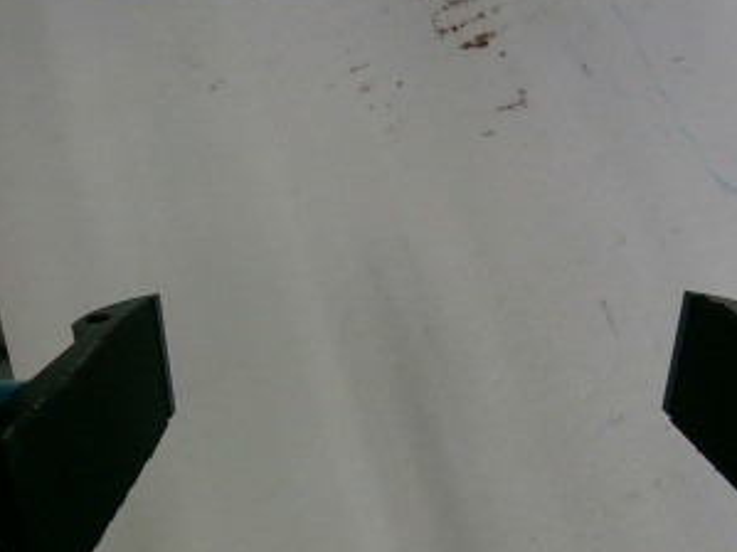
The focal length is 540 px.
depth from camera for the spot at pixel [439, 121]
~23.1 cm
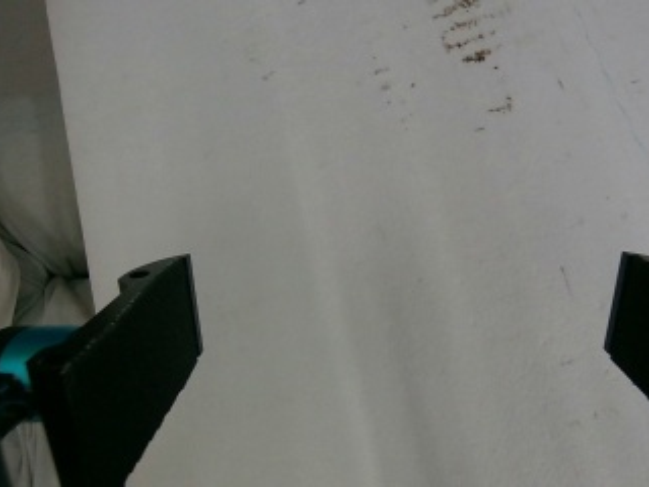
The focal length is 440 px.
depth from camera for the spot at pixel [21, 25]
~107.8 cm
